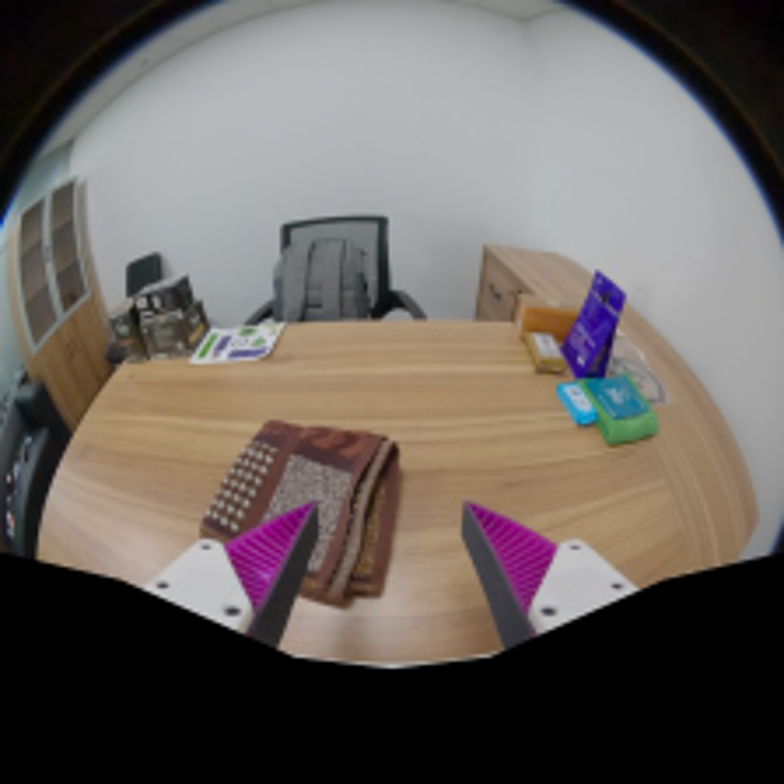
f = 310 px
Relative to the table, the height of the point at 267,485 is 3.9 centimetres.
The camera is 31.5 centimetres above the table.
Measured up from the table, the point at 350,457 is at 5.0 centimetres.
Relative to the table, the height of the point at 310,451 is 4.9 centimetres.
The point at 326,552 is 3.3 centimetres above the table.
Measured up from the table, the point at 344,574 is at 3.3 centimetres.
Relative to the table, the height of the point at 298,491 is 3.7 centimetres.
